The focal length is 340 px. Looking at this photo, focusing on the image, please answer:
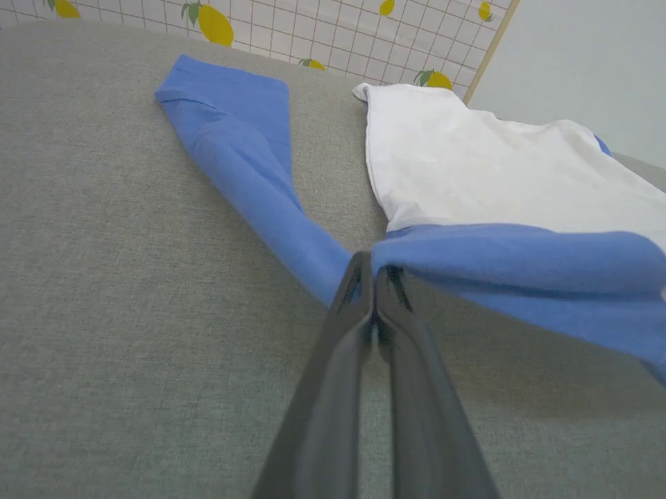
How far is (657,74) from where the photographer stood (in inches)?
39.83

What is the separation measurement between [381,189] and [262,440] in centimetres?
17.6

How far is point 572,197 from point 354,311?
33.5cm

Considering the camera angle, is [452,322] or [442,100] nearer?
[452,322]

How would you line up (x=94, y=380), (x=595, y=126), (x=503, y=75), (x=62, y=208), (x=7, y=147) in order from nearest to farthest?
(x=94, y=380), (x=62, y=208), (x=7, y=147), (x=503, y=75), (x=595, y=126)

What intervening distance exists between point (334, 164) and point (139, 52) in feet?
0.773

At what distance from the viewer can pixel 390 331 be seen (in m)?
0.077

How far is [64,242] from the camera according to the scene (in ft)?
0.616

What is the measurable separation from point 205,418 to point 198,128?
18.6 centimetres

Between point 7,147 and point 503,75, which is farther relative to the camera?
point 503,75

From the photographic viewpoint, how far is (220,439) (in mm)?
153

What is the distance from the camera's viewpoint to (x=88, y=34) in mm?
344

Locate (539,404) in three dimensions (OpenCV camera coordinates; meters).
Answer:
(0.121, 0.091, 0.189)

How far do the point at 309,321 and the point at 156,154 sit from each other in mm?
158

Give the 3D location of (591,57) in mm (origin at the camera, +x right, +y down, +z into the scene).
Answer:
(841, -630, 986)

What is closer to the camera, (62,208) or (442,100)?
(62,208)

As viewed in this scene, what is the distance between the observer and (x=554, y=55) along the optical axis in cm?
99.2

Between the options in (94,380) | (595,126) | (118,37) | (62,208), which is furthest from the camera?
(595,126)

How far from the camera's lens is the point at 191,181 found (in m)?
0.229

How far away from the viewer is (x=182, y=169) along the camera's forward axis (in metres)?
0.235

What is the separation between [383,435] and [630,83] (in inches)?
58.95

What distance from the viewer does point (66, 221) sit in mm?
195

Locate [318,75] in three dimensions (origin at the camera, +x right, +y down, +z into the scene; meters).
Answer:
(-0.018, -0.205, 0.391)
